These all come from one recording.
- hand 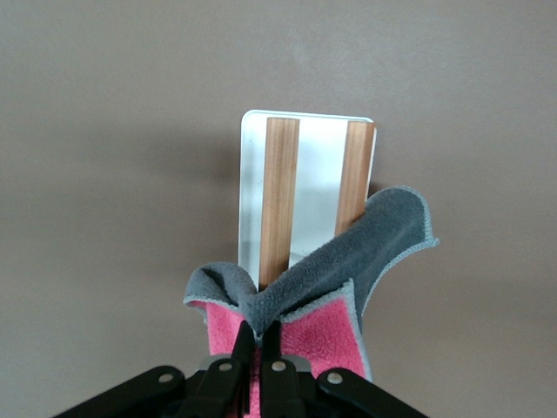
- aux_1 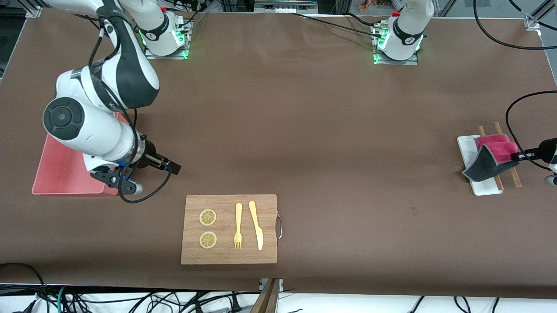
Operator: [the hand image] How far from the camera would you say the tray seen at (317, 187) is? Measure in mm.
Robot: Maybe 279 millimeters.
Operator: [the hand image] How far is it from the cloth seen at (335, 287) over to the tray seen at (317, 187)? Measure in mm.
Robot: Around 125 millimeters.
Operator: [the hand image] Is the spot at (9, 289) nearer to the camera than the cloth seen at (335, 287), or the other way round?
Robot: Going with the cloth seen at (335, 287).
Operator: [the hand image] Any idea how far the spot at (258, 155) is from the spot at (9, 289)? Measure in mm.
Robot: It comes to 278 millimeters.
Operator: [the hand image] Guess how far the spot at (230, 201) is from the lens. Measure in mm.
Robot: 290 millimeters.
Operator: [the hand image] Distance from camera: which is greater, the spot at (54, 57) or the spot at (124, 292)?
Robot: The spot at (124, 292) is deeper.
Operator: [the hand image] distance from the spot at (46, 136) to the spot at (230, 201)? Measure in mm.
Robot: They're about 161 millimeters apart.
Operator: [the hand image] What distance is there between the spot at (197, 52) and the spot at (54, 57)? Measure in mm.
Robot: Straight line: 112 millimeters.
